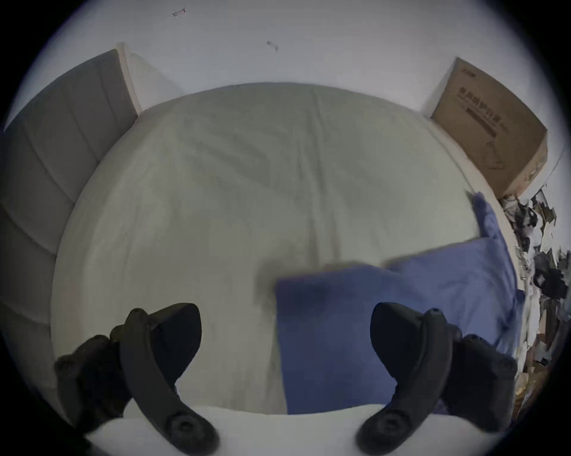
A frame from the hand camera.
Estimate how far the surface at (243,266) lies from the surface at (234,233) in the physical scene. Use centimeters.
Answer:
Close to 3.7 cm.
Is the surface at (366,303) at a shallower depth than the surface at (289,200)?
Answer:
Yes
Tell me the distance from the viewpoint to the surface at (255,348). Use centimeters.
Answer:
About 11.8 cm from the camera.
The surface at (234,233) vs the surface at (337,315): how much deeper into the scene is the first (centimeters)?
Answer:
Estimated 3.5 cm.
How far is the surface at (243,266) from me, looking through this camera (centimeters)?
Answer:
Its depth is about 15.4 cm.
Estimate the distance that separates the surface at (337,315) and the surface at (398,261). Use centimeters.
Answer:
Best guess: 9.7 cm.
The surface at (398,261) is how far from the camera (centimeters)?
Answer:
Its depth is about 16.4 cm.
